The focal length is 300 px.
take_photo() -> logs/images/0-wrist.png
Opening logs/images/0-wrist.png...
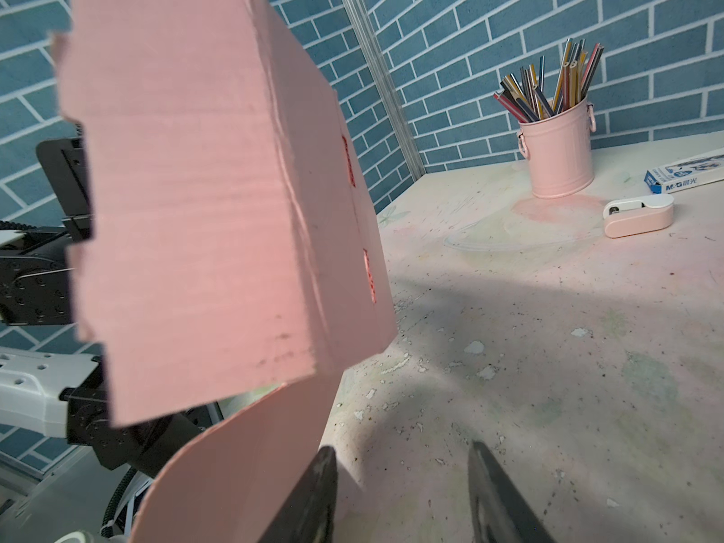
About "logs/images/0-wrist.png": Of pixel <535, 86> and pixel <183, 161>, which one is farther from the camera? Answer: Pixel <535, 86> is the farther one.
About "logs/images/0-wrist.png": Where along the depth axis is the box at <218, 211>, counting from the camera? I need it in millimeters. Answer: 69 mm or so.
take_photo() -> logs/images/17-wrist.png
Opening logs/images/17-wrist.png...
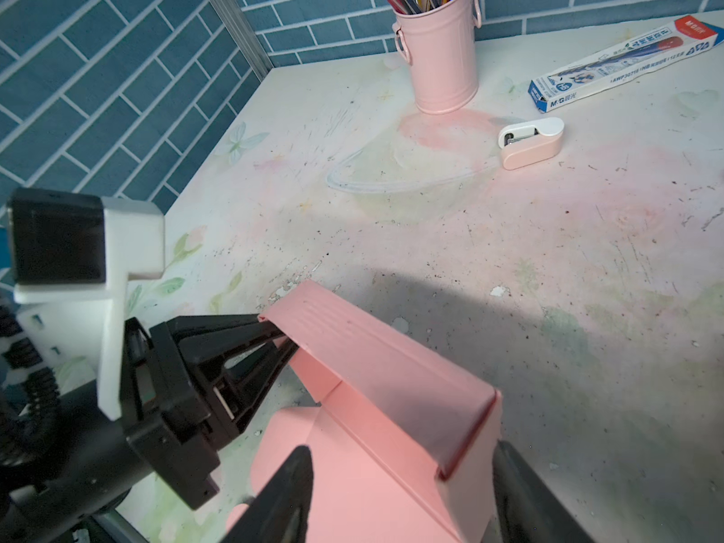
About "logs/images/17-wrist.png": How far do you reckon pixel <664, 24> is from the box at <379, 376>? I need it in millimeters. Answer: It comes to 548 mm.
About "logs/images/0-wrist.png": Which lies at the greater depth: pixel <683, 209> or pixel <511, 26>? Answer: The more distant is pixel <511, 26>.
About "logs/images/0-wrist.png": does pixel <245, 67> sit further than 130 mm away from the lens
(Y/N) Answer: N.
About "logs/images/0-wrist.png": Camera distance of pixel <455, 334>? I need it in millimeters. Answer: That's 349 mm.
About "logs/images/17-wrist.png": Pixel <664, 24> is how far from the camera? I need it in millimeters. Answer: Roughly 356 mm.
